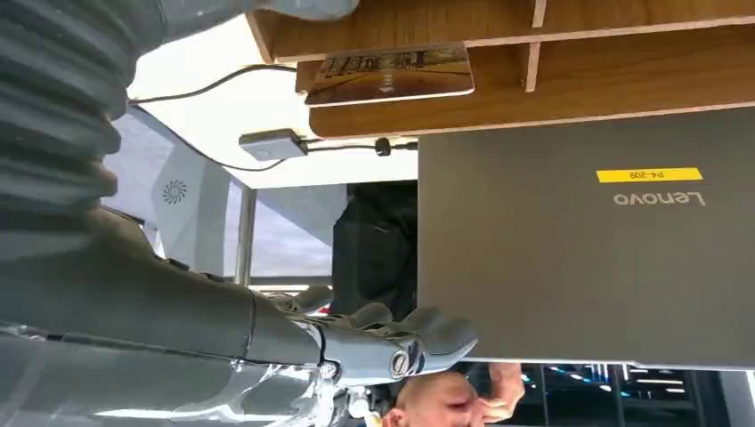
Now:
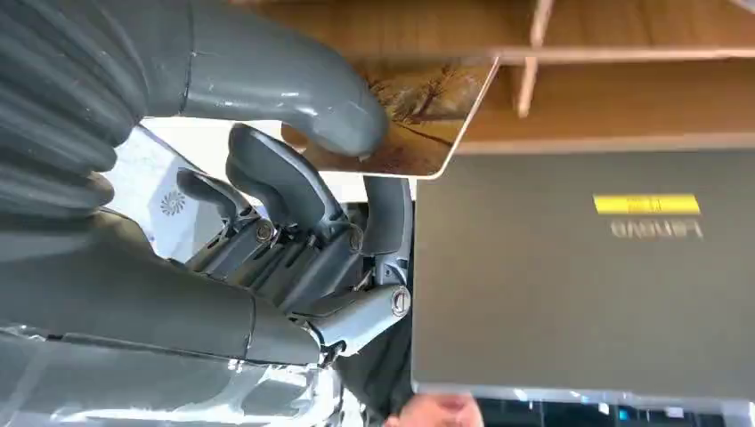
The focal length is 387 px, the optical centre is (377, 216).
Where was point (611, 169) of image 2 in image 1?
[613, 141]
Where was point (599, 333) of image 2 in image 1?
[602, 302]
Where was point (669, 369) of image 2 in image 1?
[671, 335]
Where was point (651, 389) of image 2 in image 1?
[657, 358]
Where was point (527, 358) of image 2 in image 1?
[530, 328]
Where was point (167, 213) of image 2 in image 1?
[169, 202]
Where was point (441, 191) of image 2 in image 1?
[442, 167]
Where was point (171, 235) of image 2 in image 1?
[173, 224]
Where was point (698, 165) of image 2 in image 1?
[701, 135]
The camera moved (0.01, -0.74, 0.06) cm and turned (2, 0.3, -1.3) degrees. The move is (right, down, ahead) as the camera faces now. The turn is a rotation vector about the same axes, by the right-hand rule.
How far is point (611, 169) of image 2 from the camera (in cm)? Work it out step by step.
Match in image 1: (613, 141)
Lens distortion: small
Corrected for the turn = (613, 141) rotated by (-2, -0.3, 1.3) degrees = (610, 160)
Disparity in y = 160 - 169 = -9 px, too small to triangulate
Depth by eye ~ 31.7 cm
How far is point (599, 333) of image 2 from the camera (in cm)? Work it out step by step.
Match in image 1: (602, 302)
Lens distortion: small
Corrected for the turn = (602, 302) rotated by (-2, -0.3, 1.3) degrees = (599, 321)
Disparity in y = 321 - 333 = -12 px
Pixels from centre = 321 - 216 = 105 px
Depth = (focal length * move down - pixels from centre * move ahead) / disparity = (387 * (-0.74) - 105 * 0.06) / (-12) = (-286.38 - 6.3) / (-12) = -292.68 / (-12) = 24.4 cm
